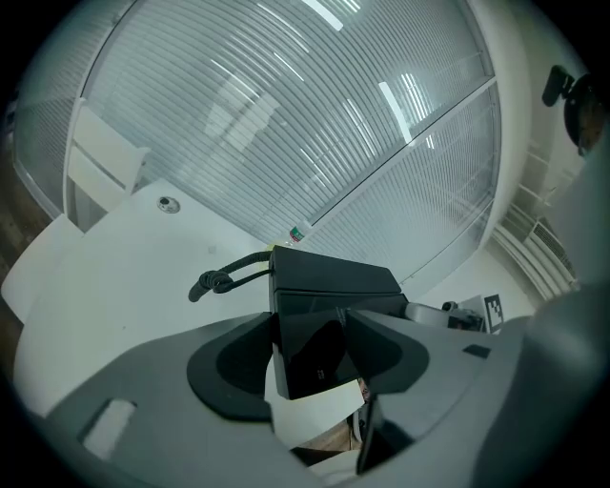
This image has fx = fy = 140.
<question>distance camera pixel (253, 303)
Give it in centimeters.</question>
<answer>I'd say 34.6 centimeters.</answer>
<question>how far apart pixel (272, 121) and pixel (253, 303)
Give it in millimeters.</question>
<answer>It's about 504 millimeters.</answer>
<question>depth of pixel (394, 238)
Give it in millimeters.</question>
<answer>Looks like 757 millimeters.</answer>
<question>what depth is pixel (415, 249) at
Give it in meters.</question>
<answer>Approximately 0.878 meters.</answer>
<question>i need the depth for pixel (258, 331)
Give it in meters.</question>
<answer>I'd estimate 0.068 meters.</answer>
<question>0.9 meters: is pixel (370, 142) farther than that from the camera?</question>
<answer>No.</answer>
